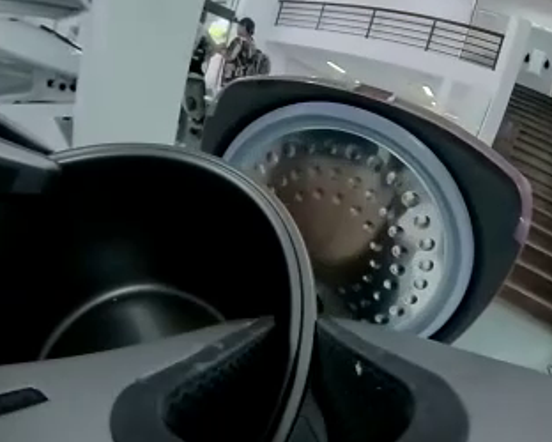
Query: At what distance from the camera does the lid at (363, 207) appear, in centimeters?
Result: 18.6 centimeters.
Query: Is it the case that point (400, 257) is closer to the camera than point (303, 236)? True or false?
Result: True.
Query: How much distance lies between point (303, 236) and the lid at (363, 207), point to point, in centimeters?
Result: 6.0 centimeters.
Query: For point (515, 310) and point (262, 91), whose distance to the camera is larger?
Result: Point (515, 310).
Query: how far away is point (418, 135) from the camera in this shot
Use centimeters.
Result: 13.9 centimeters.
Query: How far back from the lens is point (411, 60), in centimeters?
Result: 439.8 centimeters.
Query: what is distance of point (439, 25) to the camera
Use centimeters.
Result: 381.7 centimeters.
